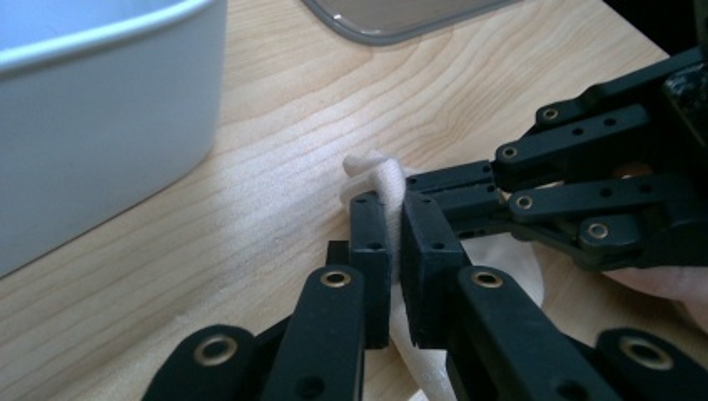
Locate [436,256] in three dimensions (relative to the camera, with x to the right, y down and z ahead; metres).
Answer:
(0.015, 0.010, 0.065)

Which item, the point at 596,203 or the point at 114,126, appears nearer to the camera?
the point at 114,126

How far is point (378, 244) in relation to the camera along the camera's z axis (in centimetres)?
6.9

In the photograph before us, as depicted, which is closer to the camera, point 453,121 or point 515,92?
point 453,121

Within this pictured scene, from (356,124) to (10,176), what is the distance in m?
0.138

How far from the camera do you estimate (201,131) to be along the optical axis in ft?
0.417

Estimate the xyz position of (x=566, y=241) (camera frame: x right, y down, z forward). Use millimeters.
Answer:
(68, 13, 116)

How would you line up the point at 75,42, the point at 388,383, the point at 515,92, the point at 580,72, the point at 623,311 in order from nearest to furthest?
1. the point at 75,42
2. the point at 388,383
3. the point at 623,311
4. the point at 515,92
5. the point at 580,72

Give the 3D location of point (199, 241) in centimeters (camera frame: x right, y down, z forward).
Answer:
(-5.8, 1.5, 13.5)

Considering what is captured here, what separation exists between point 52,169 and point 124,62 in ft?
0.112

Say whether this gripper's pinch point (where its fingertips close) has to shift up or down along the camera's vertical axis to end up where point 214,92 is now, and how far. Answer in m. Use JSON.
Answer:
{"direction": "up", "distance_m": 0.043}

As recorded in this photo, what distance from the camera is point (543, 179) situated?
139 millimetres

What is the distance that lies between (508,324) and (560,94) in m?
0.276

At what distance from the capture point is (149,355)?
0.113 meters

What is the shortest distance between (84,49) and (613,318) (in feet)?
0.762

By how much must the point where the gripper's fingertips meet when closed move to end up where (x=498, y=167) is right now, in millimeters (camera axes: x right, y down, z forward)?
(45, -20, 24)

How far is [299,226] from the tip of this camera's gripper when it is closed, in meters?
0.049

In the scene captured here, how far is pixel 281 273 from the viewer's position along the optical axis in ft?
0.456

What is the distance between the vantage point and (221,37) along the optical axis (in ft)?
0.337

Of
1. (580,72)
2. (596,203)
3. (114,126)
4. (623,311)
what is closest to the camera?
(114,126)

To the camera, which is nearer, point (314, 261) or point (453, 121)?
point (314, 261)

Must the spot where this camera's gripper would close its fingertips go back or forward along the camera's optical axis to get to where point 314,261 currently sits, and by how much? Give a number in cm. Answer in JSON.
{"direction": "forward", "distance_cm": 3.2}

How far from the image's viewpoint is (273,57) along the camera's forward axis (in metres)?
0.193

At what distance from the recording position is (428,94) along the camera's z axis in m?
0.219

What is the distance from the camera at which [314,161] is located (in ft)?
0.554

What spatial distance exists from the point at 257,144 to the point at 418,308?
0.119 metres

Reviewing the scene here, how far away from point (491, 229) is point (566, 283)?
0.278 ft
